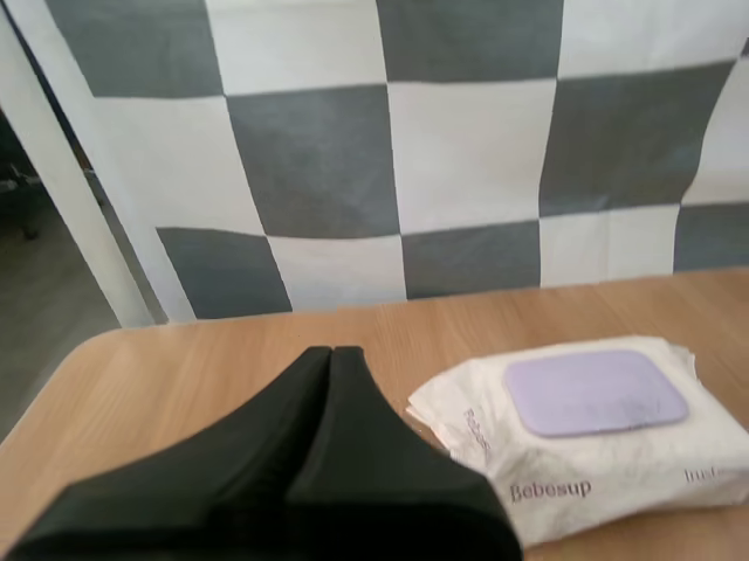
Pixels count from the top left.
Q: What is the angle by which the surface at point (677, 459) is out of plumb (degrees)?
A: 58 degrees
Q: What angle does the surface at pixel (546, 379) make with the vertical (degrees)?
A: 85 degrees
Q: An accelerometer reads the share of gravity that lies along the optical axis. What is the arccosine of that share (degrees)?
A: 56 degrees
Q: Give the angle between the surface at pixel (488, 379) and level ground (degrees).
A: 36 degrees
